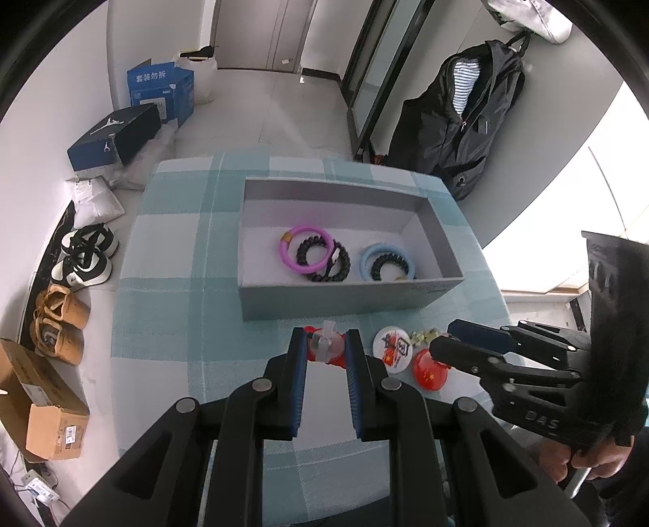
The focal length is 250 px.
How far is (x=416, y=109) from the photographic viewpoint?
0.442m

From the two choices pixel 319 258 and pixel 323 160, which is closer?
pixel 319 258

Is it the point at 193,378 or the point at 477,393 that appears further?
the point at 477,393

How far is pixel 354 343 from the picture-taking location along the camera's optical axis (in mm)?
106

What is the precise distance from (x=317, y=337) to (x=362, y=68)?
6.158 ft

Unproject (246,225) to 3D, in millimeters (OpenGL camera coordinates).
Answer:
(-72, 47, -219)

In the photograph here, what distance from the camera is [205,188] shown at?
0.242m

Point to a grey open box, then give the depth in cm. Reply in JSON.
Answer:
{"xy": [349, 298], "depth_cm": 17.8}

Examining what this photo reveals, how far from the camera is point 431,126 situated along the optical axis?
1.353ft

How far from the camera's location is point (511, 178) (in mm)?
380

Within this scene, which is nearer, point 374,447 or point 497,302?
point 374,447

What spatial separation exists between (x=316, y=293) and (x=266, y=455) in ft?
0.413

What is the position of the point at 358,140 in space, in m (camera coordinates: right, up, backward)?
(0.155, 0.621, -1.013)

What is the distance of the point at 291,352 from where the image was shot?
9.6 centimetres

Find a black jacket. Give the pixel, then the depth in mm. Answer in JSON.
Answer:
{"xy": [463, 118], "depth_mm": 371}

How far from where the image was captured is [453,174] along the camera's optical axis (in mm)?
437

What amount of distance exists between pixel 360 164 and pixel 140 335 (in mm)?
339

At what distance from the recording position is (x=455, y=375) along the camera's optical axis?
0.213 m

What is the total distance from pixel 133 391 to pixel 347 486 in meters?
0.181

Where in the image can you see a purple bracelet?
(284,251)
